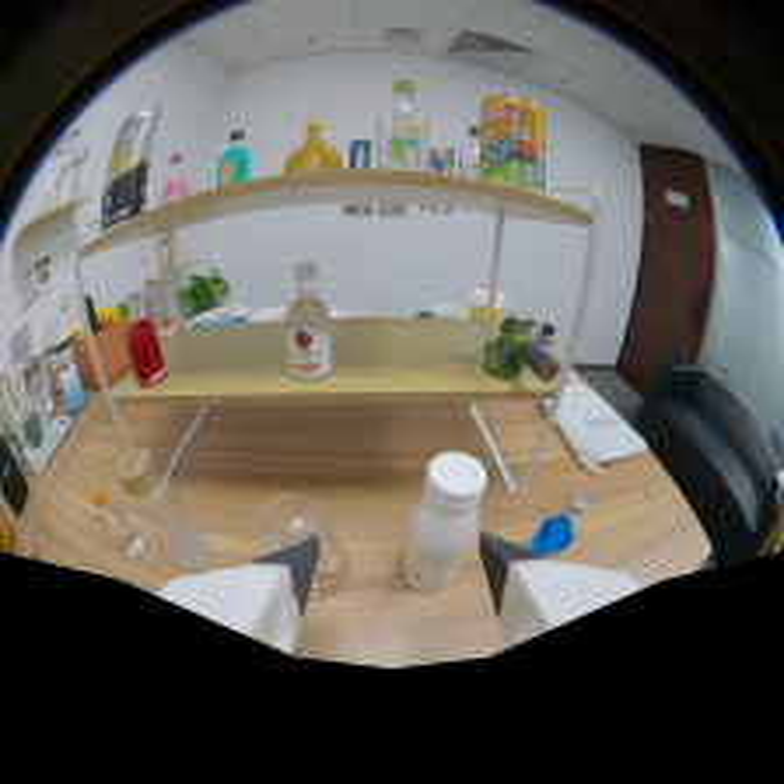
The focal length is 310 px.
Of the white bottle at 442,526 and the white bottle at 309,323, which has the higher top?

The white bottle at 309,323.

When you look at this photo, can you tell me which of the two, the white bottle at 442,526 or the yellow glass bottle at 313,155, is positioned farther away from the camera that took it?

The yellow glass bottle.

